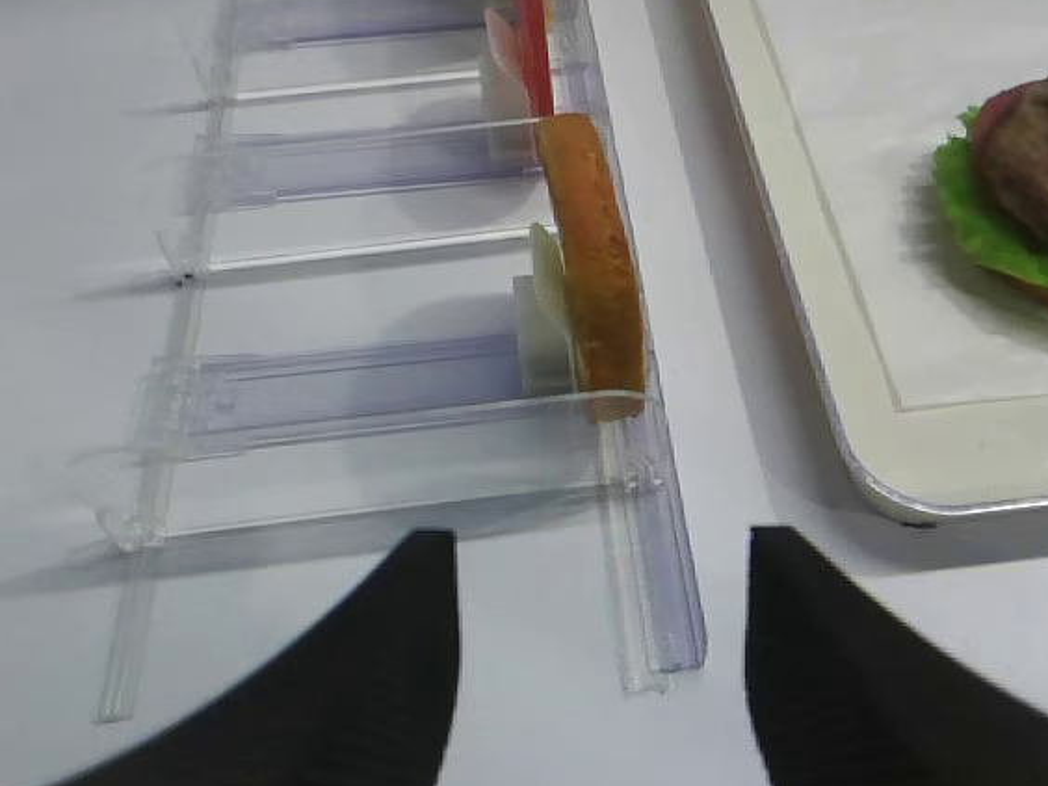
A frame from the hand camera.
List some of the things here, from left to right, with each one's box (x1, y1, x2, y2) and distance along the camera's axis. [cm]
1. brown bread bun: [535, 113, 647, 420], 25.1 cm
2. red tomato slice: [972, 82, 1031, 154], 36.1 cm

